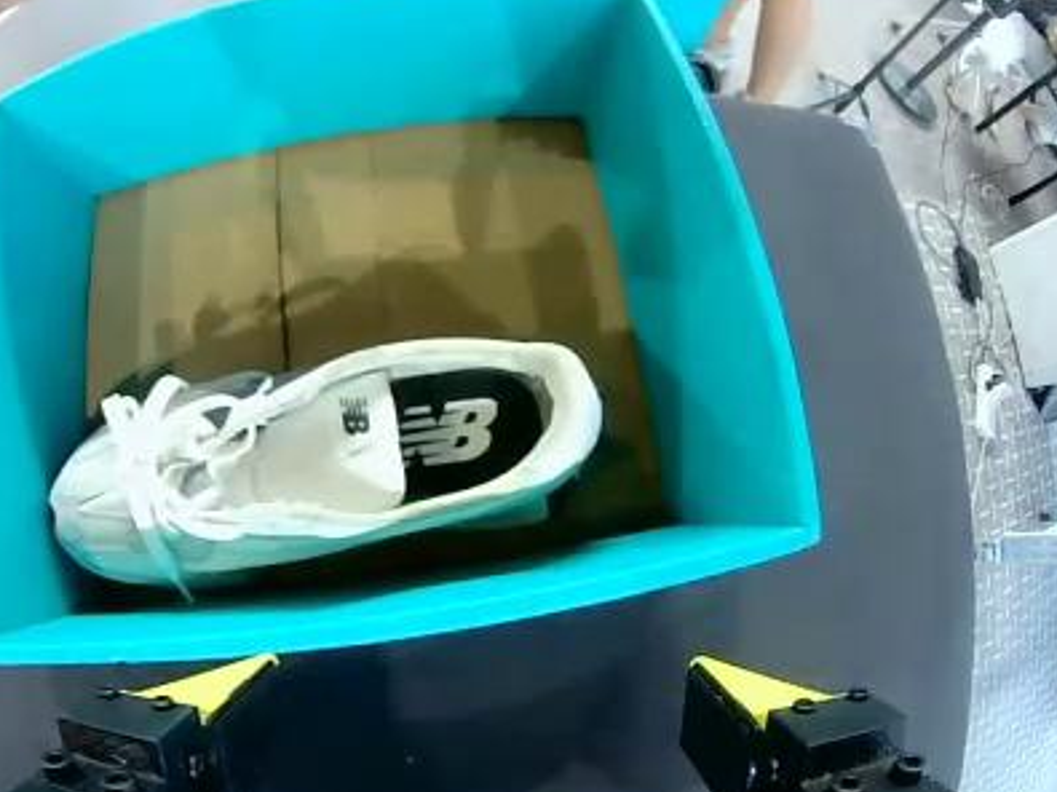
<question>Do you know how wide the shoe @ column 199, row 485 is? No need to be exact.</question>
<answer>7cm</answer>
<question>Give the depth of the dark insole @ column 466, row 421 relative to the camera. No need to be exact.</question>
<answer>27cm</answer>
